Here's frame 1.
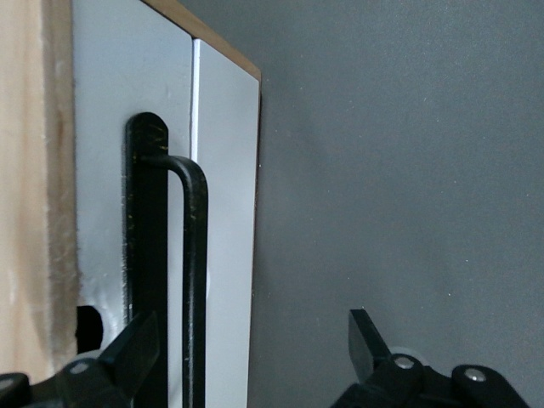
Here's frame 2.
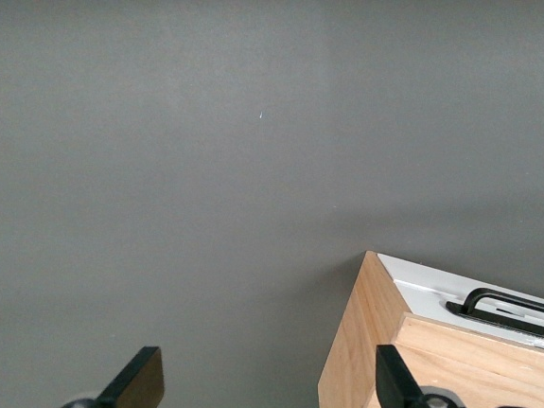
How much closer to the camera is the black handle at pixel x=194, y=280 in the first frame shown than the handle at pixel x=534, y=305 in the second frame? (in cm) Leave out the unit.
25.3
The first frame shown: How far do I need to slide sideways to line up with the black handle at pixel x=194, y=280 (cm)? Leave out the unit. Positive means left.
2.9
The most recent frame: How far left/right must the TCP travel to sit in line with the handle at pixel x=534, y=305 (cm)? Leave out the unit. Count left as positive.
-28.5
